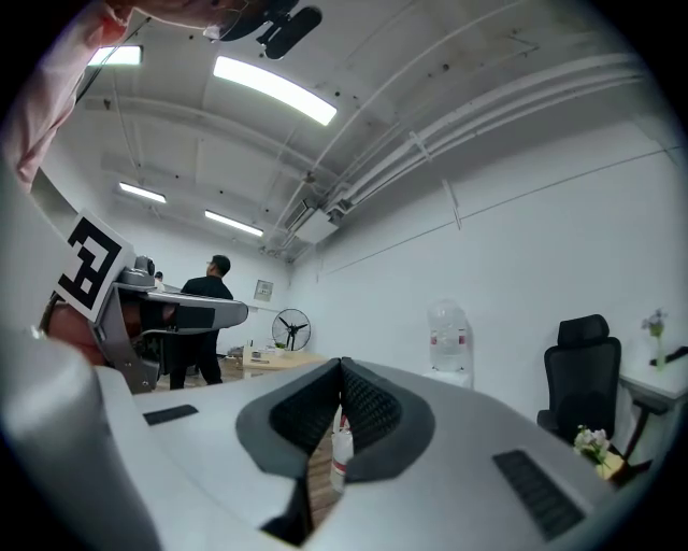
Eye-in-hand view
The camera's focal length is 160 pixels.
Estimate the camera's range to pixel <414, 163>.
A: 2.52 metres
B: 0.75 metres
C: 1.38 metres
D: 0.41 metres
Answer: C
How far away from the viewer does pixel <403, 294> sit?
A: 0.42 metres
B: 3.04 metres
C: 1.57 metres
D: 0.81 metres
Answer: C
How far does pixel <387, 216> lie from the point of view of this shot?
A: 2.07 metres
B: 1.06 metres
C: 0.55 metres
D: 0.28 metres
Answer: A
Which lies at the greater depth: pixel <369, 304> or pixel <266, 342>?
A: pixel <369, 304>
B: pixel <266, 342>
Answer: B
What is the depth value of pixel <347, 145>?
A: 1.94 metres
B: 3.74 metres
Answer: A
What is the true 3D distance from pixel <414, 163> to pixel <347, 145>?
A: 1.14 metres
B: 2.09 metres
Answer: A
Depth estimate for pixel <375, 253>, please.
A: 2.06 metres
B: 1.30 metres
Answer: A
